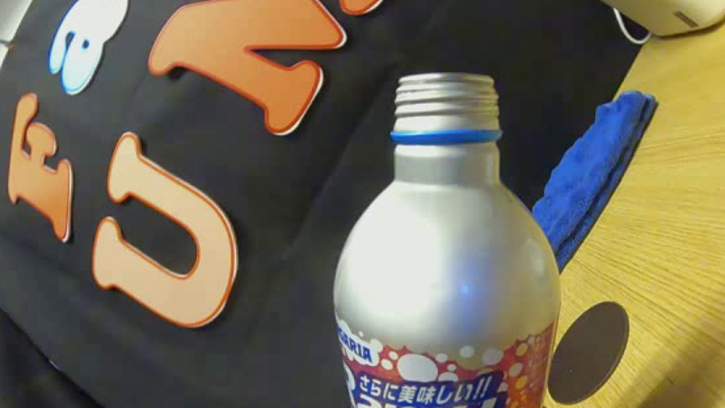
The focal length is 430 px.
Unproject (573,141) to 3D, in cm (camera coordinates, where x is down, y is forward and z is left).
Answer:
(-10.3, 51.1, -28.0)

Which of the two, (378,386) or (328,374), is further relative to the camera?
(328,374)

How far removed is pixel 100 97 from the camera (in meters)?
0.615

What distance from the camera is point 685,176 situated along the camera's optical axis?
25.5 centimetres

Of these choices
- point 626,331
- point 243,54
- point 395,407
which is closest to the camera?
point 395,407

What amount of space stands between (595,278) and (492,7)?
0.426 metres

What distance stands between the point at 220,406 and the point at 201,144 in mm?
476

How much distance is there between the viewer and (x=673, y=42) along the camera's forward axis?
397mm

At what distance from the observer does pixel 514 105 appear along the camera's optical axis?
511 mm

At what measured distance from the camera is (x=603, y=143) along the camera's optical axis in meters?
0.400

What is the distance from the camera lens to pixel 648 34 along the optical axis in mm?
493

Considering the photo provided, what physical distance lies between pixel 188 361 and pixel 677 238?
2.286 feet

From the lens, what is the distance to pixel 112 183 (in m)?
0.623

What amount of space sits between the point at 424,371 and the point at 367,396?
0.021 metres

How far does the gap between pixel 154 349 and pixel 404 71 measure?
2.097 feet

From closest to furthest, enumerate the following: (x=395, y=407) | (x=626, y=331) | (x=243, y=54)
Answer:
(x=395, y=407)
(x=626, y=331)
(x=243, y=54)

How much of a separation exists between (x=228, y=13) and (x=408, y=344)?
0.611 meters

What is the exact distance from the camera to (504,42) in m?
0.502

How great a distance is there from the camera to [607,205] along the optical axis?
35.8cm

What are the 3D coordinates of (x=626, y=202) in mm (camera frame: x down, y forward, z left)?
(-7, 326, -236)

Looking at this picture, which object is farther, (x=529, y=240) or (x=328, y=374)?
(x=328, y=374)

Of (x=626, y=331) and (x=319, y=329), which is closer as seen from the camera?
(x=626, y=331)

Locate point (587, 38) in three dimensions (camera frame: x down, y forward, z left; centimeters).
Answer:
(-28.2, 49.7, -30.7)
